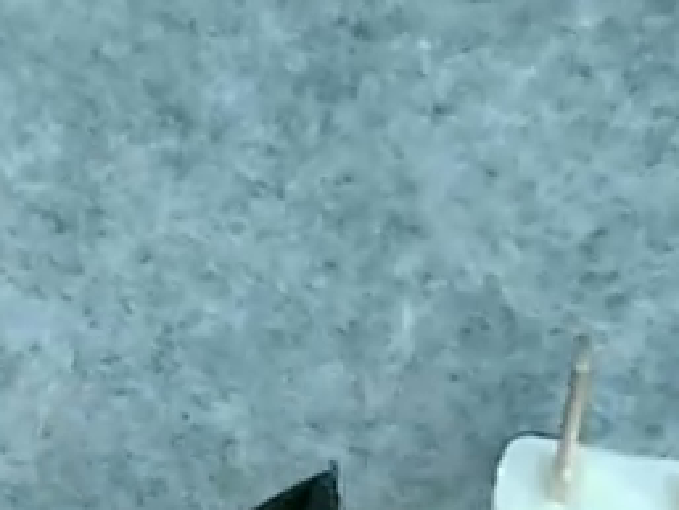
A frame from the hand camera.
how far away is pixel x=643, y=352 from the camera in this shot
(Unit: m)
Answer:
0.107 m
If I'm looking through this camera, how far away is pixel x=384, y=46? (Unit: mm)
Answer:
101 mm
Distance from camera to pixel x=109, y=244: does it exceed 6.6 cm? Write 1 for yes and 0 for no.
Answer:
1
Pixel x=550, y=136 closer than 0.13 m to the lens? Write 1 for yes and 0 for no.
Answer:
1
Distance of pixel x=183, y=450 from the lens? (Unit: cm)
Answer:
13.4 cm
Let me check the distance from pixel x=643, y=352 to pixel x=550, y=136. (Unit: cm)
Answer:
2.3 cm
